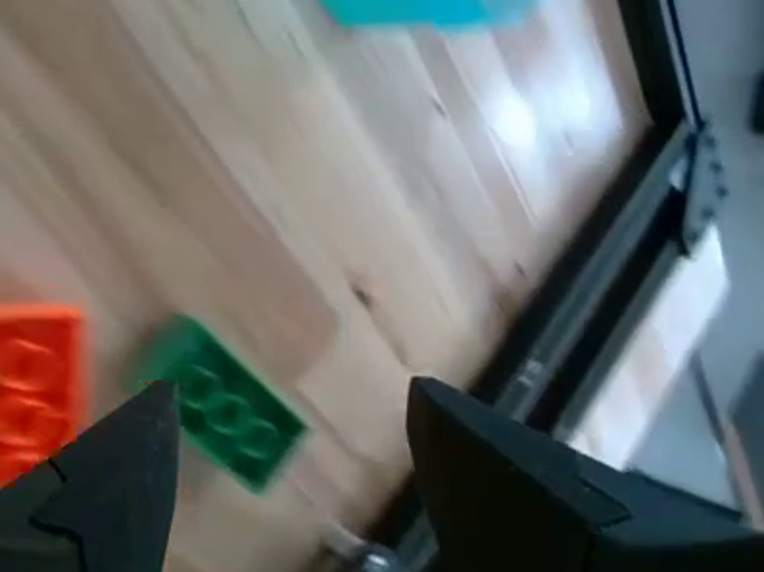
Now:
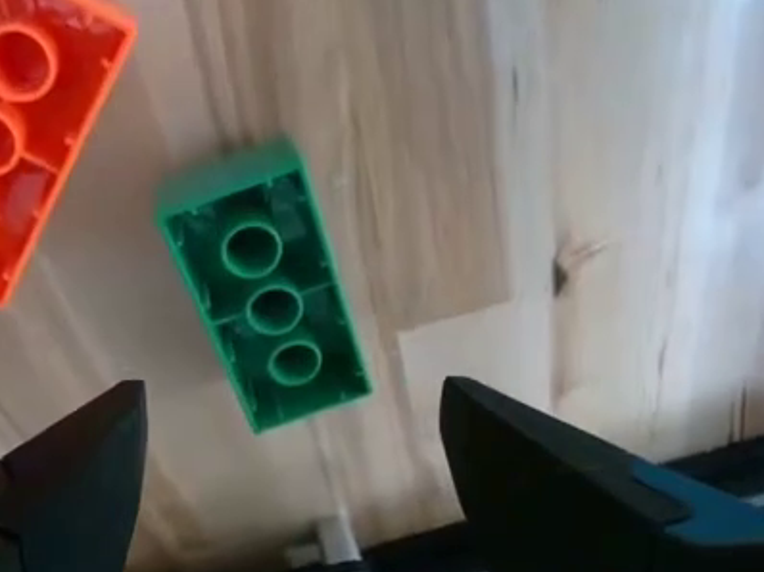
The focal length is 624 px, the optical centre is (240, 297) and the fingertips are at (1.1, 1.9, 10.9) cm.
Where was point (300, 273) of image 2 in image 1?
[231, 384]
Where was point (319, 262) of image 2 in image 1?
[239, 372]
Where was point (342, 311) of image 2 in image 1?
[267, 391]
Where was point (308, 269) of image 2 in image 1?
[235, 379]
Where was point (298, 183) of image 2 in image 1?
[204, 337]
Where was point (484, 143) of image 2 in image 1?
[277, 248]
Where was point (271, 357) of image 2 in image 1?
[241, 443]
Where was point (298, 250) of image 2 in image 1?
[223, 372]
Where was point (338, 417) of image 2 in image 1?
[297, 456]
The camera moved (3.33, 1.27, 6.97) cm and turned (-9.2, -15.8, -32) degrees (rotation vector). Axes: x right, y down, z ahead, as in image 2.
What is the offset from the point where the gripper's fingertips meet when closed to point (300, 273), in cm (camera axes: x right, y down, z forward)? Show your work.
Match in image 1: (231, 384)
Lens distortion: small
Corrected for the turn = (231, 384) rotated by (9.2, 15.8, 32) degrees = (379, 318)
Disparity in x = 379 − 300 = 79 px
Pixels from centre = 379 − 240 = 139 px
Depth = (focal length × move right − pixels from centre × move ahead) ÷ disparity = (624 × 3.33 − 139 × 6.97) ÷ 79 = (2077.92 − 968.83) ÷ 79 = 1109.09 ÷ 79 = 14.0 cm
Right of the camera = (x − centre x) × depth ÷ focal length = (300 − 240) × 14.0 ÷ 624 = 1.3 cm
Down from the camera = (y − centre y) × depth ÷ focal length = (273 − 297) × 14.0 ÷ 624 = -0.5 cm
From the fingertips = (right, down, depth) − fingertips = (1.3, -0.5, 14.0) − (1.1, 1.9, 10.9) = (0.2, -2.4, 3.1) cm
Would the fingertips close on that exact spot? no
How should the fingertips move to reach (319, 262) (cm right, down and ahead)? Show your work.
Match in image 1: (239, 372)
Lens distortion: small
Corrected for the turn = (239, 372) rotated by (9.2, 15.8, 32) degrees = (393, 313)
Disparity in x = 393 − 319 = 74 px
Pixels from centre = 393 − 240 = 153 px
Depth = (focal length × move right − pixels from centre × move ahead) ÷ disparity = (624 × 3.33 − 153 × 6.97) ÷ 74 = (2077.92 − 1066.41) ÷ 74 = 1011.51 ÷ 74 = 13.7 cm
Right of the camera = (x − centre x) × depth ÷ focal length = (319 − 240) × 13.7 ÷ 624 = 1.7 cm
Down from the camera = (y − centre y) × depth ÷ focal length = (262 − 297) × 13.7 ÷ 624 = -0.8 cm
From the fingertips = (right, down, depth) − fingertips = (1.7, -0.8, 13.7) − (1.1, 1.9, 10.9) = (0.6, -2.7, 2.8) cm
Would the fingertips close on that exact spot? no
